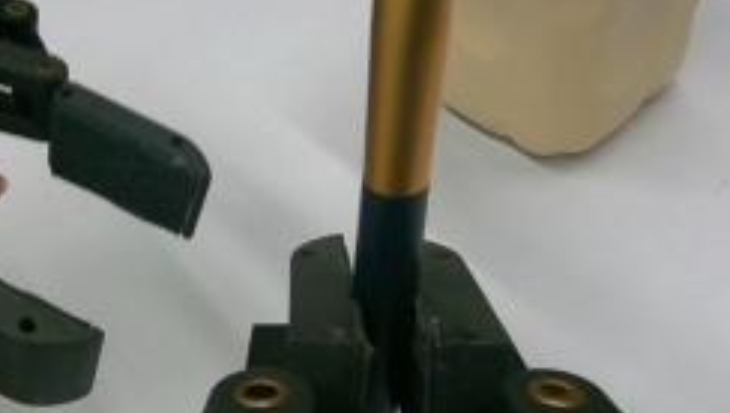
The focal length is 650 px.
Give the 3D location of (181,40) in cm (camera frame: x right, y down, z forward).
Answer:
(-10.6, -9.5, 37.1)

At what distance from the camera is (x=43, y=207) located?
0.984 ft

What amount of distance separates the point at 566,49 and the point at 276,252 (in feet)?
0.420

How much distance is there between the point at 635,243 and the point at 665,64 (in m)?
0.070

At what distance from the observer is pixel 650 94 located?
261mm

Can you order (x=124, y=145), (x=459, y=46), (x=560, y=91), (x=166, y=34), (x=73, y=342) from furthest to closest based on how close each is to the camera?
(x=166, y=34) > (x=459, y=46) > (x=560, y=91) > (x=124, y=145) > (x=73, y=342)

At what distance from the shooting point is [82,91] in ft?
0.467

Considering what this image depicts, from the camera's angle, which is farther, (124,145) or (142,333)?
(142,333)

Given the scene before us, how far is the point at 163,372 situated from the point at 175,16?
0.238 m

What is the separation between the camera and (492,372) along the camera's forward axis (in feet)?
0.254

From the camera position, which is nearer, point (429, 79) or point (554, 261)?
point (429, 79)

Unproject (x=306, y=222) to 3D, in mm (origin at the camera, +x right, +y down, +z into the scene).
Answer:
(-24, 7, 266)

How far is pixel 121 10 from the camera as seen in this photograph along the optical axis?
404mm

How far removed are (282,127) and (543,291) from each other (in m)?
0.144

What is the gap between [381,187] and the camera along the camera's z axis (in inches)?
3.29

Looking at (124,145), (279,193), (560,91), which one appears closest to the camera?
(124,145)

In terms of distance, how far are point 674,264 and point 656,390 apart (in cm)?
4.7

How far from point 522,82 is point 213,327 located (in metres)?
0.143

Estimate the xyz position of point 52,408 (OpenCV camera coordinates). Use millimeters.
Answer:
(-117, 75, 228)

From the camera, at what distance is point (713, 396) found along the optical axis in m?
0.195

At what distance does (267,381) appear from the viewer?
71 millimetres

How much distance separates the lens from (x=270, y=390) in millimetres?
71

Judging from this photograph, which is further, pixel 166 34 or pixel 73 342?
pixel 166 34
